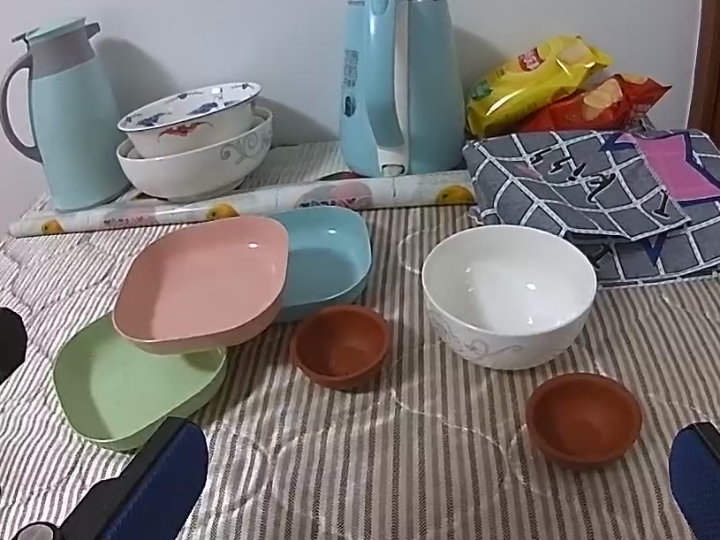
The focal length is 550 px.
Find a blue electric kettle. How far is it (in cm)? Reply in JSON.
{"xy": [401, 89], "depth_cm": 52.8}
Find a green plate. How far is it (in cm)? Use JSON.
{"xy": [117, 392], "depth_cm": 36.8}
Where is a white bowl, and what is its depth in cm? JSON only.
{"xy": [509, 292], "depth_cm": 42.4}
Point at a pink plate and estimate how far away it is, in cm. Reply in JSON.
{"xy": [205, 285], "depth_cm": 42.3}
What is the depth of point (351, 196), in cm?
54.7
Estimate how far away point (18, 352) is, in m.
0.124
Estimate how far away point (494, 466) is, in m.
0.324
